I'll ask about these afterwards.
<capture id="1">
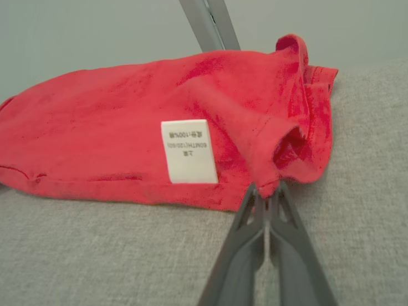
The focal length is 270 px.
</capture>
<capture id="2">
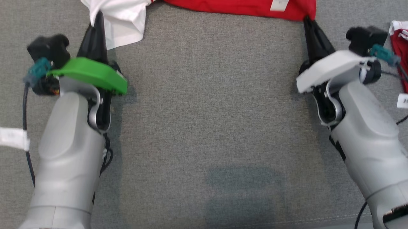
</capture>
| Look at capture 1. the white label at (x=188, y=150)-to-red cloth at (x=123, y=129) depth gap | 6.9 cm |
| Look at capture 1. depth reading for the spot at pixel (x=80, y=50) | 60.5 cm |
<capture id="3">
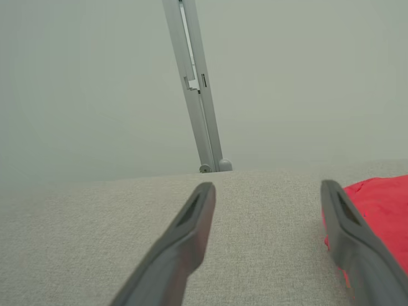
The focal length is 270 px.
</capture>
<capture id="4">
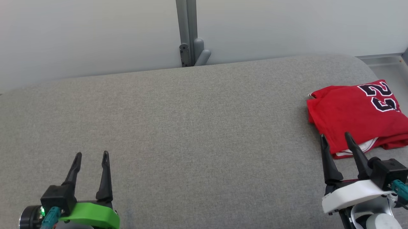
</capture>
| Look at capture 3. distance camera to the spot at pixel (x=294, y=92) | 72.2 cm |
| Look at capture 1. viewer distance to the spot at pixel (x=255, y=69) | 17.4 cm |
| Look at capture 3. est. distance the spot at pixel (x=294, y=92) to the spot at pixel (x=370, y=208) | 52.5 cm |
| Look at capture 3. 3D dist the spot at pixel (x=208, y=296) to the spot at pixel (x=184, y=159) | 61.5 cm |
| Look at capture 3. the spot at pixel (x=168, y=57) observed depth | 75.3 cm |
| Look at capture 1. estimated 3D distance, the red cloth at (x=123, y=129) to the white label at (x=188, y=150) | 8.5 cm |
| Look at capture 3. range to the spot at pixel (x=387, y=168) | 42.7 cm |
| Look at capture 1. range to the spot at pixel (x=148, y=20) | 52.2 cm |
